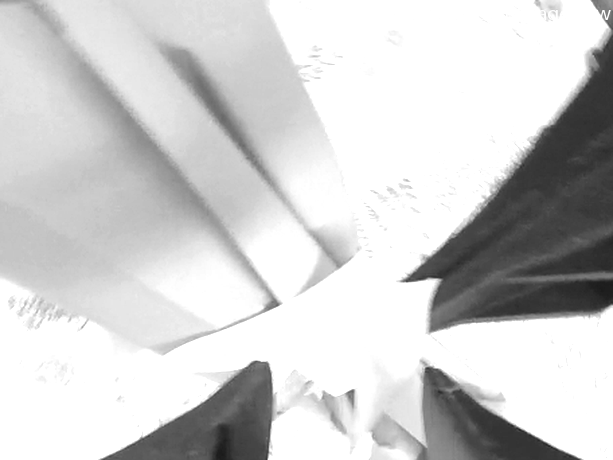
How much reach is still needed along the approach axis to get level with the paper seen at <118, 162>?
~4.3 inches
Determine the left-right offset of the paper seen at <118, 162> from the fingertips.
left 3.9 inches
